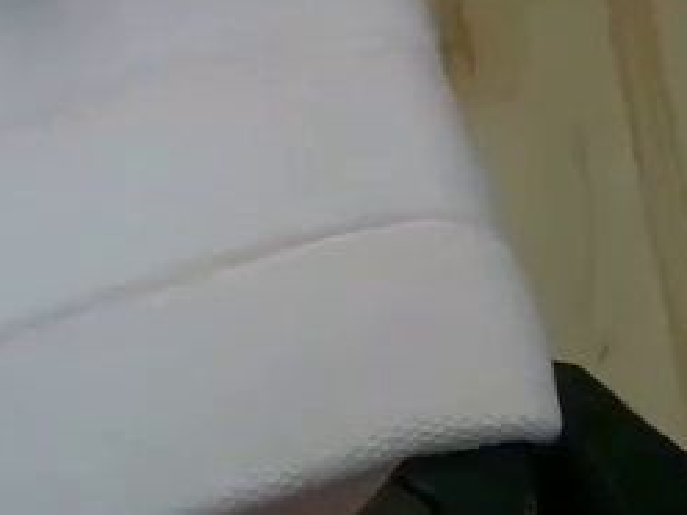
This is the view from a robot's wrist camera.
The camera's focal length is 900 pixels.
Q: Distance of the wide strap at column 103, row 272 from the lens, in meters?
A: 0.090 m.
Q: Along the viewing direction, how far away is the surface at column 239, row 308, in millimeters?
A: 87 mm.
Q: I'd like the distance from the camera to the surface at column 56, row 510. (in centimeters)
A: 8.2 cm.
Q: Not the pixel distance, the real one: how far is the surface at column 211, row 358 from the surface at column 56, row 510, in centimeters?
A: 1.9 cm.
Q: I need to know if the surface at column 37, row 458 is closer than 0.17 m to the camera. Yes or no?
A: Yes.
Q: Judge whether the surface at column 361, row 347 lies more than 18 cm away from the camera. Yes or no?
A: No.
